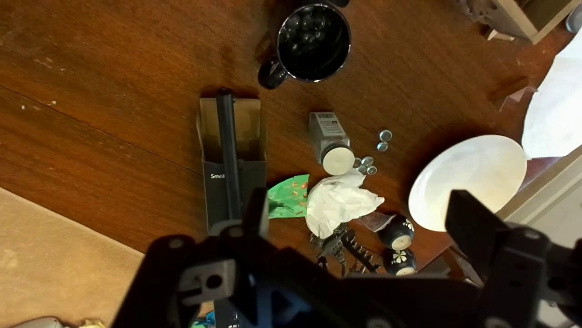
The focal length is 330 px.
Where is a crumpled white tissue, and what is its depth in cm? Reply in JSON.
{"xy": [338, 202], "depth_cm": 58.3}
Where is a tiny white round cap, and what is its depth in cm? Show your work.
Pixel: (337, 161)
Edges: (323, 169), (350, 149)
Apparent span = sqrt((350 - 323)^2 + (169 - 149)^2) = 34 px
Actual span ≈ 4.3 cm
Depth = focal length * actual span / apparent span = 330 * 4.3 / 34 = 41.7 cm
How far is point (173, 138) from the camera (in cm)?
49.6
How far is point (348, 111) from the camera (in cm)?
51.4
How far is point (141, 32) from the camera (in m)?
0.409
